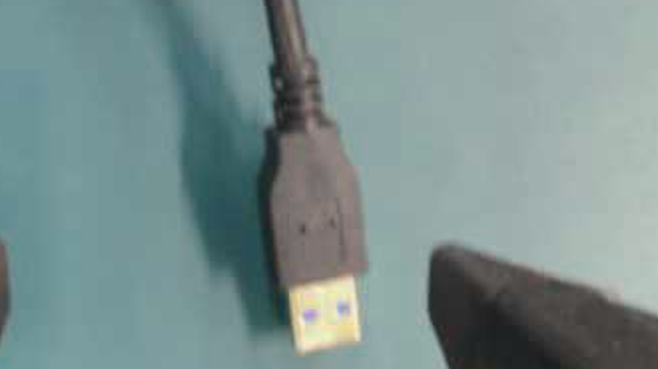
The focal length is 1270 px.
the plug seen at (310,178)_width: 1.6 cm.
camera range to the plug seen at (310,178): 20.9 cm.
